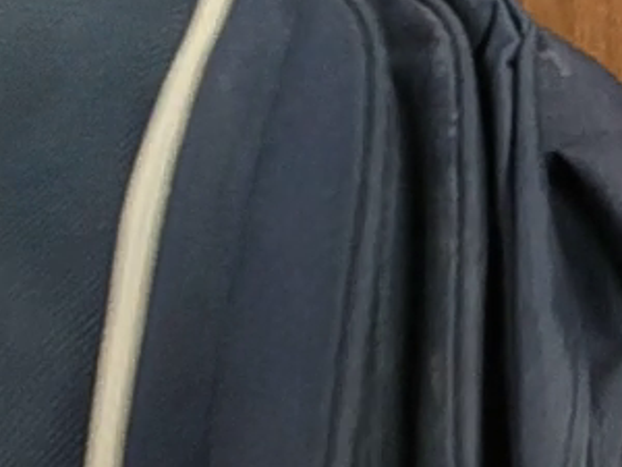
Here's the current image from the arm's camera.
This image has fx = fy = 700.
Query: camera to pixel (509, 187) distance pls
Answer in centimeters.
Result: About 13.4 cm.
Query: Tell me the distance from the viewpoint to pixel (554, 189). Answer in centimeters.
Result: Approximately 13.3 cm.
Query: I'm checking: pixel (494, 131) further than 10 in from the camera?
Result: no
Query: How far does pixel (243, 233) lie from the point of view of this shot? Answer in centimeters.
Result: 15.1 cm or so.
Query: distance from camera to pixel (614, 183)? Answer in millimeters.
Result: 129 mm from the camera.
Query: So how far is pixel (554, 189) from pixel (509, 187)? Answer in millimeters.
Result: My estimate is 9 mm.
